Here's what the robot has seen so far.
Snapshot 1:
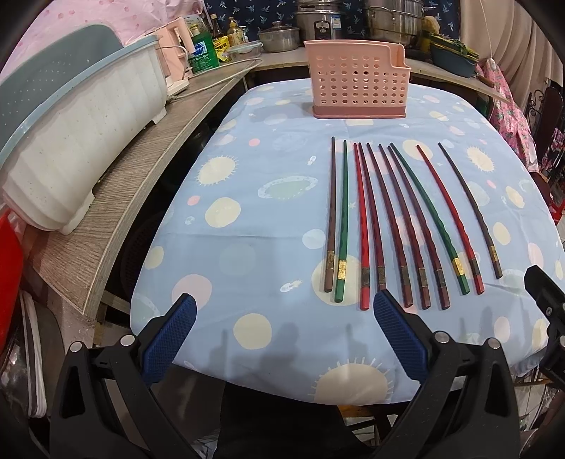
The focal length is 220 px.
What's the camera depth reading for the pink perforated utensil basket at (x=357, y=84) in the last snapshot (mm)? 294
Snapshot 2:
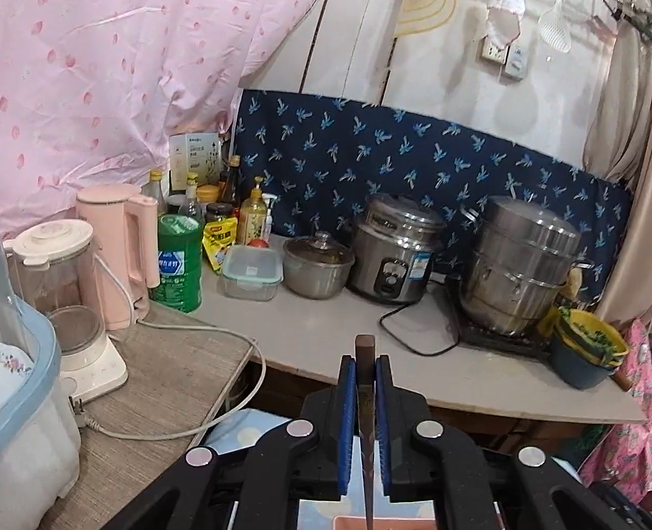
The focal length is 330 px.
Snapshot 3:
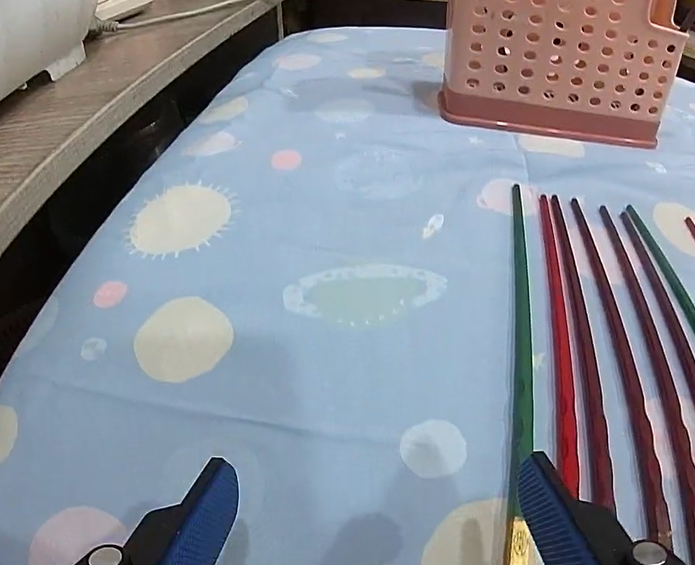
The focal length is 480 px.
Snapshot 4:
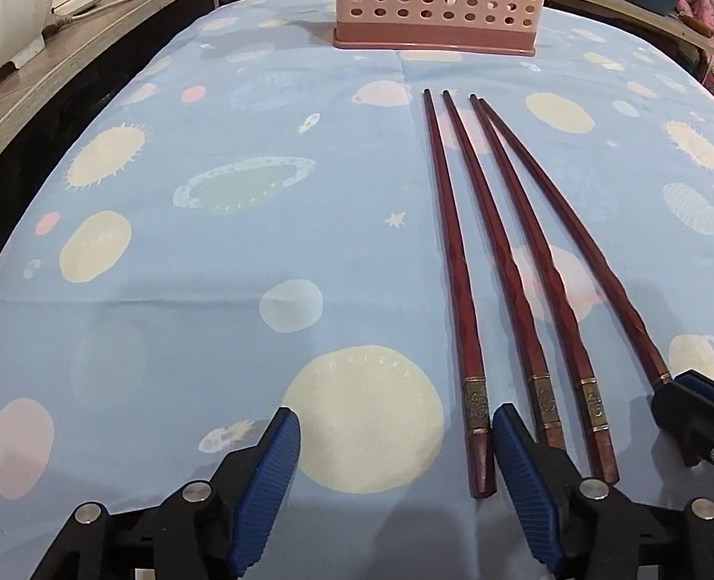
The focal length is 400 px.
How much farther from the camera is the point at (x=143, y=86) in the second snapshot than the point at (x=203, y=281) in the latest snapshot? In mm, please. 405
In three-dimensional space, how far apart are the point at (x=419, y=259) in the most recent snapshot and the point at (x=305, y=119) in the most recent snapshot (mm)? 124
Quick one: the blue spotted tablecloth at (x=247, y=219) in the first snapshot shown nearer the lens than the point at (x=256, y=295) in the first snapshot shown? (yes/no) no
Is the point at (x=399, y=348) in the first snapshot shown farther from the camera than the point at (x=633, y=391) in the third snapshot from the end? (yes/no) no
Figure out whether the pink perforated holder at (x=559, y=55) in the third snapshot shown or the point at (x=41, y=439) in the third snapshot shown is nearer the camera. point at (x=41, y=439) in the third snapshot shown
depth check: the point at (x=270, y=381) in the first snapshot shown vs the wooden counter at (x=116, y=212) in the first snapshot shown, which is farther wooden counter at (x=116, y=212) in the first snapshot shown
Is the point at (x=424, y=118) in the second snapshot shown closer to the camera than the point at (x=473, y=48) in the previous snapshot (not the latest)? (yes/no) no
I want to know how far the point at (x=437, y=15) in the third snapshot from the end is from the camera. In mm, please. 676
